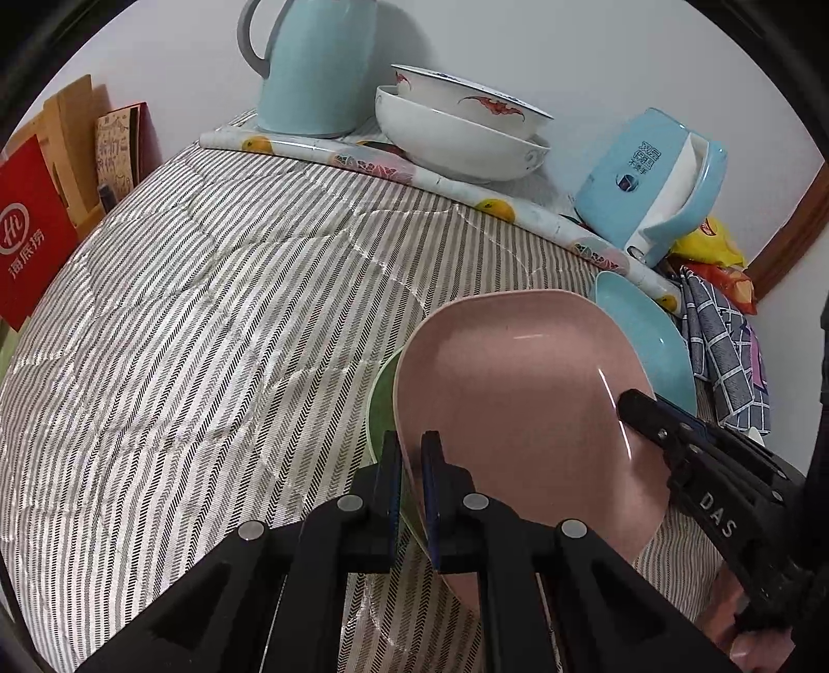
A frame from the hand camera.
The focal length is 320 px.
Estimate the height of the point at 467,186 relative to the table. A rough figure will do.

2 centimetres

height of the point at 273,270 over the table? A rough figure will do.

0 centimetres

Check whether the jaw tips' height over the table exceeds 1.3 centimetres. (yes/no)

yes

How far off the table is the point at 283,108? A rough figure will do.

4 centimetres

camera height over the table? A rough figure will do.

16 centimetres

